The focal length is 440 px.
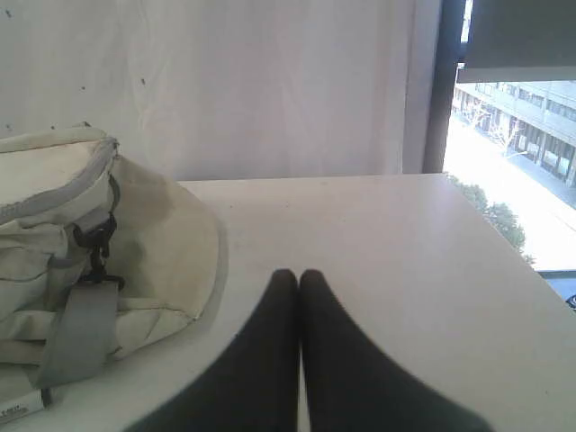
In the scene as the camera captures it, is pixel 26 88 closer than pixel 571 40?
Yes

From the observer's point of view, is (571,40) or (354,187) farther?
(571,40)

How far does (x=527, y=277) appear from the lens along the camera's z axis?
1.572ft

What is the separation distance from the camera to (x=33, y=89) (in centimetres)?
73.0

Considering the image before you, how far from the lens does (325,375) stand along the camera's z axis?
0.071 m

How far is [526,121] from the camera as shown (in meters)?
1.227

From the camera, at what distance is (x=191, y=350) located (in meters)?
0.395

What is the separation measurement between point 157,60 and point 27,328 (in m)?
0.491

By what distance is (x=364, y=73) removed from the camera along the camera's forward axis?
0.757 m

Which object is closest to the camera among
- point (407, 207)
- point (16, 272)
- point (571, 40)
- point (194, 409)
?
point (194, 409)

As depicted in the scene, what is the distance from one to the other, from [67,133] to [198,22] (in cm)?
28.8

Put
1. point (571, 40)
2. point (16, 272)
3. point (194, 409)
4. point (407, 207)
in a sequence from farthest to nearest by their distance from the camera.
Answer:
point (571, 40)
point (407, 207)
point (16, 272)
point (194, 409)

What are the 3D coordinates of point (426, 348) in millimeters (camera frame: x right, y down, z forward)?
(121, 132, 388)

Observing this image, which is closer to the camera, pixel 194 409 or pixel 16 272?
pixel 194 409

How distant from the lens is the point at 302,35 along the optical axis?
2.377 feet

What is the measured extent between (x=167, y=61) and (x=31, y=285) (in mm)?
464

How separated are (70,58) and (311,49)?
1.272ft

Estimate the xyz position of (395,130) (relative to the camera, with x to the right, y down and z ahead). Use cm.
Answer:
(19.5, -12.0, 80.0)

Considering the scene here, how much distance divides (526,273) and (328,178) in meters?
0.350

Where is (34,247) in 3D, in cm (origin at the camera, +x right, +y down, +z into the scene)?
(-20.7, 4.2, 36.8)

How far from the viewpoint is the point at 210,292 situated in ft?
1.481

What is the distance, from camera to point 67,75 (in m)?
0.724

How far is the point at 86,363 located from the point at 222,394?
0.348 meters
